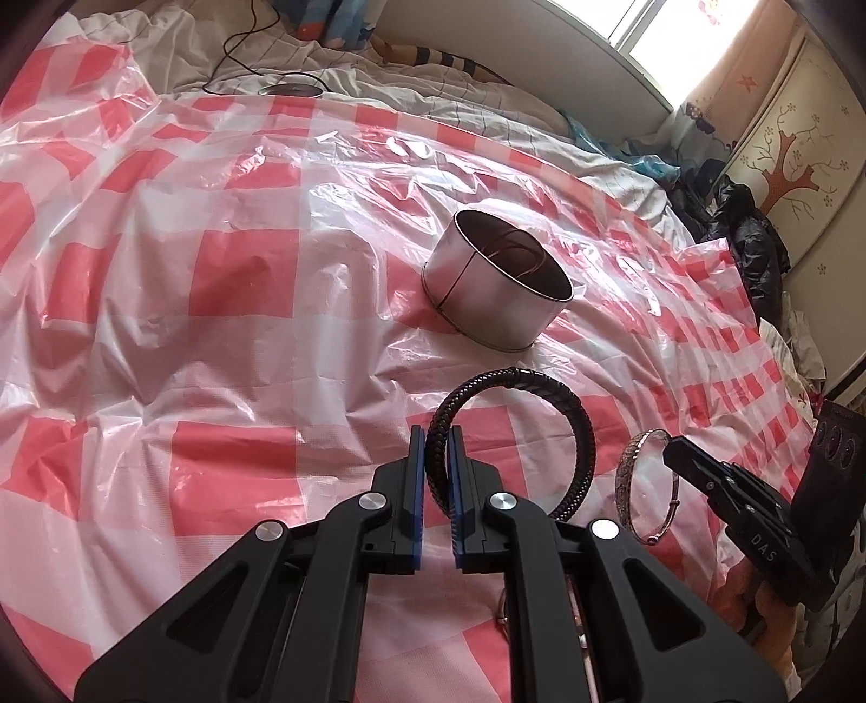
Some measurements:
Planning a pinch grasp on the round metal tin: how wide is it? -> 9.0 cm
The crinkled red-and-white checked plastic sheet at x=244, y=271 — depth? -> 14.7 cm
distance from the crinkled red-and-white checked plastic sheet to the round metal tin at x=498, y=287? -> 13.9 cm
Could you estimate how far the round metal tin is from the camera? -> 18.6 cm
